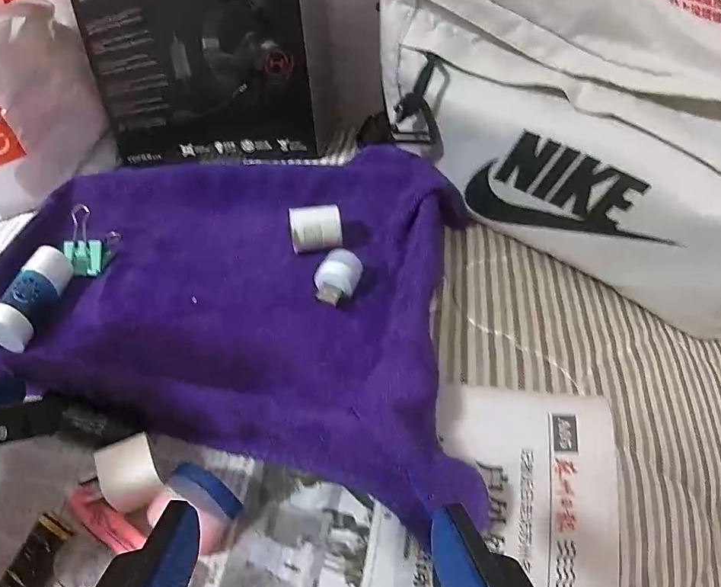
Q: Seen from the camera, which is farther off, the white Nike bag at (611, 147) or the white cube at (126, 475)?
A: the white Nike bag
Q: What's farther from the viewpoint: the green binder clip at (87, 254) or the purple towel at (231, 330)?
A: the green binder clip
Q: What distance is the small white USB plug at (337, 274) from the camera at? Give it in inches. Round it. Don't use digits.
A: ten inches
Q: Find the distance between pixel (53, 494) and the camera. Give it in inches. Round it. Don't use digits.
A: eight inches
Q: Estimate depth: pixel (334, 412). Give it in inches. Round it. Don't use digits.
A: seven inches
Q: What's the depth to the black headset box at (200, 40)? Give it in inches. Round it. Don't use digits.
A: fourteen inches
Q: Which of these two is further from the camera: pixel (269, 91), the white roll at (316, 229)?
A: pixel (269, 91)
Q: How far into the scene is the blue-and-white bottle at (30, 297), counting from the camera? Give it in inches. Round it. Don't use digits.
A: ten inches
